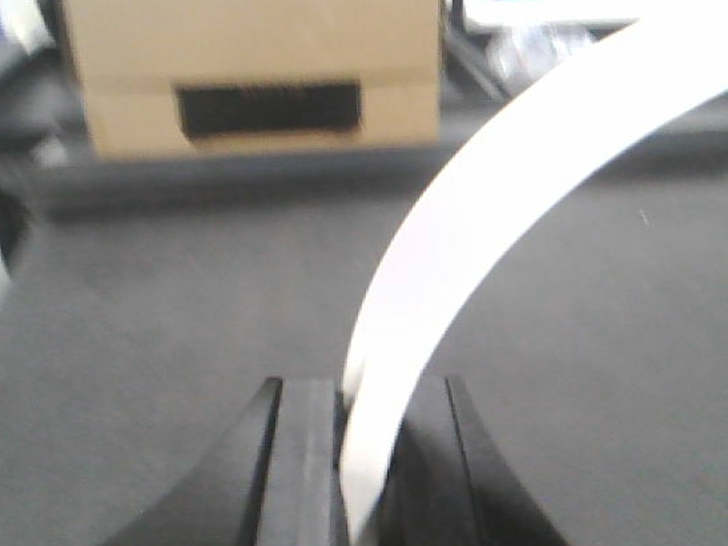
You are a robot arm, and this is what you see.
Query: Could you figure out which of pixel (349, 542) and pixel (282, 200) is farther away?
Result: pixel (282, 200)
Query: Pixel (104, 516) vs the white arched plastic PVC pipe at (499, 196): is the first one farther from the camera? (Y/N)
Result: Y.
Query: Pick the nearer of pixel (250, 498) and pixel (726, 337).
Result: pixel (250, 498)
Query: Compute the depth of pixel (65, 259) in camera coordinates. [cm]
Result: 78.0
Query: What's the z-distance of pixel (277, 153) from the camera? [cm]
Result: 84.5
